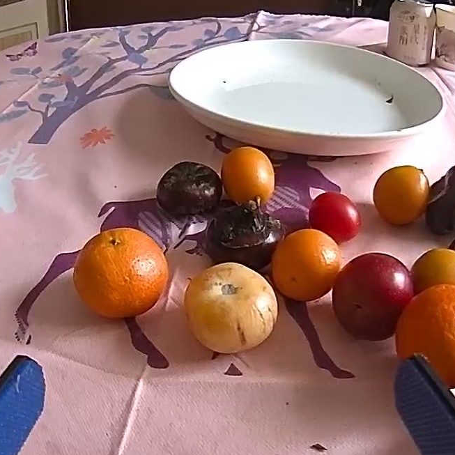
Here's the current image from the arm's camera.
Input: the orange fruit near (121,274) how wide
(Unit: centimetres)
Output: 4.6 cm.
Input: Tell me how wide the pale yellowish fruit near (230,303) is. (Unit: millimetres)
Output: 39 mm.
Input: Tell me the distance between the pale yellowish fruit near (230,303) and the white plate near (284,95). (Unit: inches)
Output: 11.2 in.
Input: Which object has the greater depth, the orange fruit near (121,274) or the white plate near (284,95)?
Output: The white plate.
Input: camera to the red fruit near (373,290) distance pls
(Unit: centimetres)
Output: 17.9 cm.
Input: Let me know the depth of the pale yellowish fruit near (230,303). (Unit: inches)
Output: 7.1 in.
